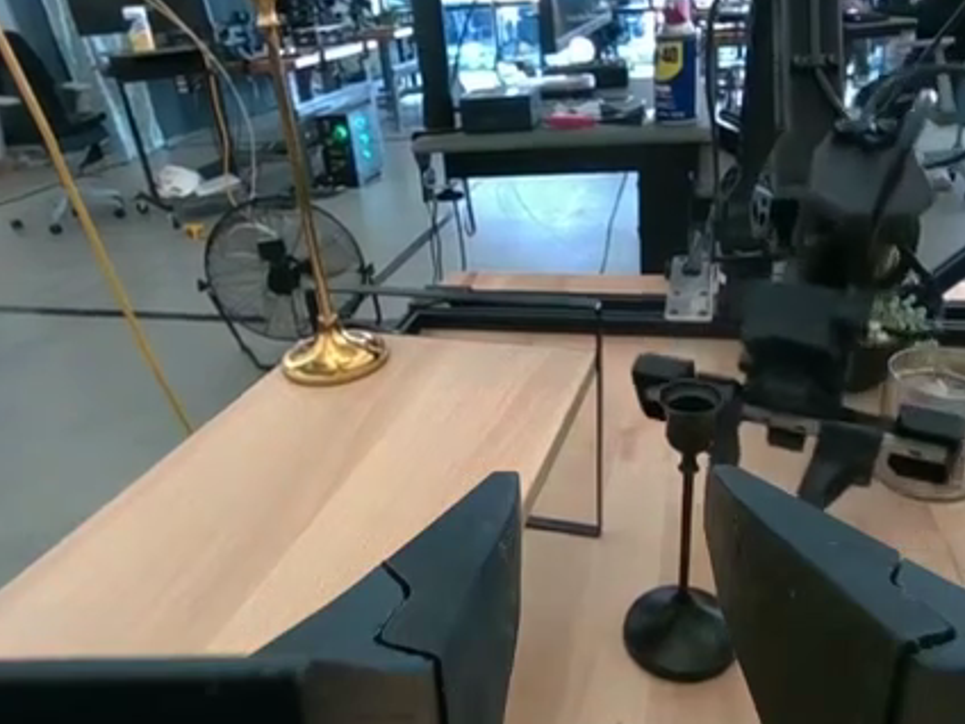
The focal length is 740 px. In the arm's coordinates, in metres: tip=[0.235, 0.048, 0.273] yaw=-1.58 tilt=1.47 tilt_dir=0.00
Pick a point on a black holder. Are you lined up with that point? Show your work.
Black holder: at (677, 634)
Spot straight below the gripper: below the image
Offset right in the image ≈ 0.051 m
Offset up in the image ≈ 0.225 m
Image right, in the arm's axes = (cos(yaw), sin(yaw)) = (cos(-1.58), sin(-1.58)) = (-0.009, -1.000)
Image up, in the arm's axes = (-sin(yaw), cos(yaw)) = (1.000, -0.009)
Move = offset right × image right + offset up × image up = 0.051 × (-0.009, -1.000) + 0.225 × (1.000, -0.009) = (0.225, -0.053) m
New position = tip + move = (0.235, 0.048) + (0.225, -0.053) = (0.460, -0.005) m
Distance to move = √(0.225² + (-0.053)²) = 0.231 m
Lined up (within 0.02 m)? 0.231 ≥ 0.02, so no
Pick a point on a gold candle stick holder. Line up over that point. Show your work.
Gold candle stick holder: at (337, 356)
Spot straight below the gripper: below the image
Offset right in the image ≈ -0.145 m
Offset up in the image ≈ 0.322 m
Image right, in the arm's axes = (cos(yaw), sin(yaw)) = (cos(-1.58), sin(-1.58)) = (-0.009, -1.000)
Image up, in the arm's axes = (-sin(yaw), cos(yaw)) = (1.000, -0.009)
Move = offset right × image right + offset up × image up = -0.145 × (-0.009, -1.000) + 0.322 × (1.000, -0.009) = (0.323, 0.142) m
New position = tip + move = (0.235, 0.048) + (0.323, 0.142) = (0.558, 0.190) m
Distance to move = √(0.323² + 0.142²) = 0.353 m
Already lined up (within 0.02 m)? 0.353 ≥ 0.02, so no
